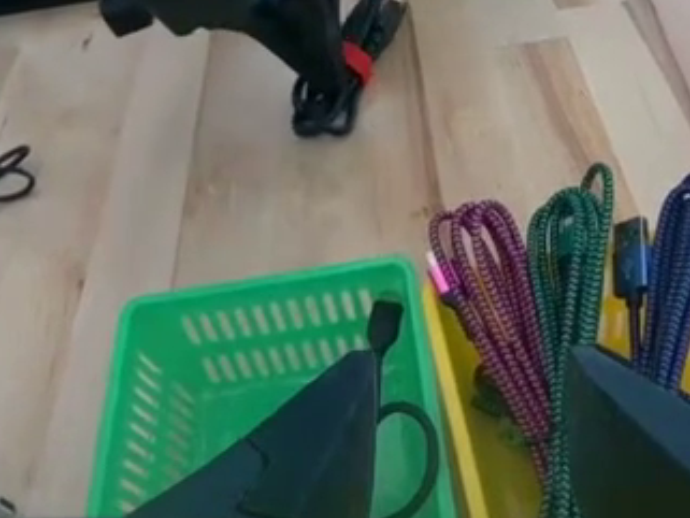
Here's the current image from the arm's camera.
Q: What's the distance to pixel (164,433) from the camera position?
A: about 27.0cm
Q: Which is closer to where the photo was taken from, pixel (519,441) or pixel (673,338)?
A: pixel (673,338)
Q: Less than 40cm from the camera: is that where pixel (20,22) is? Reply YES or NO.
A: NO
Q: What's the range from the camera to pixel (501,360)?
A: about 22.9cm
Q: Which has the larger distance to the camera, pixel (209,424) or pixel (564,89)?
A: pixel (564,89)
